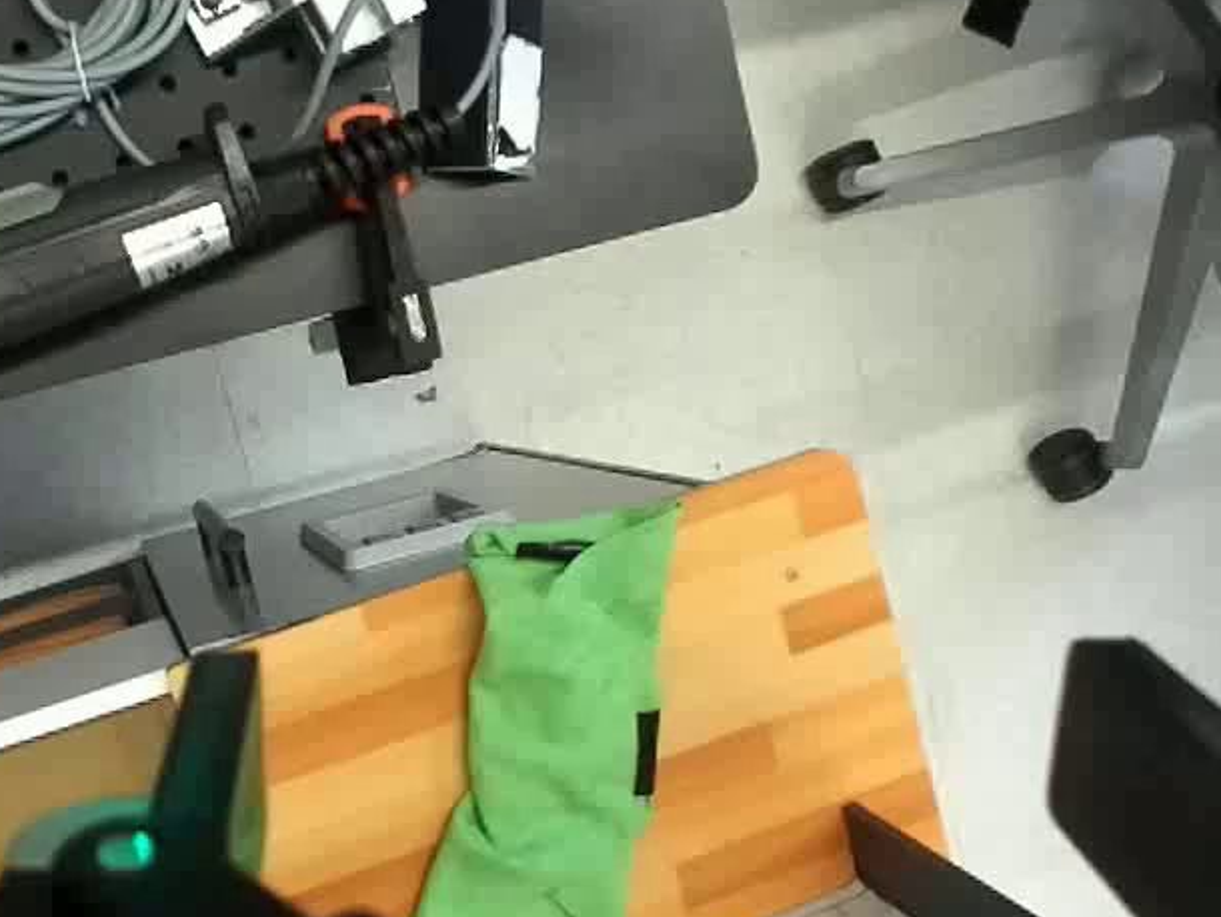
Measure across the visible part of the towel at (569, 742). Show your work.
Physical size ≈ 10.3 cm
Edges: (468, 728), (656, 755)
Size in the image = √((656 − 468)² + (755 − 728)²) = 190 px
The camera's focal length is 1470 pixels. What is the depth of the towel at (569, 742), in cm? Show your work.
Distance = focal length × physical size / size in the image = 1470 × 10.3 / 190 = 79.7 cm
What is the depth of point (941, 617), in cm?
154.5
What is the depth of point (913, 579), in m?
1.53
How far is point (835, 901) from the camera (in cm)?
84.0
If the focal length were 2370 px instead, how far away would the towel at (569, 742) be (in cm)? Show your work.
Distance = focal length × physical size / size in the image = 2370 × 10.3 / 190 = 128.5 cm
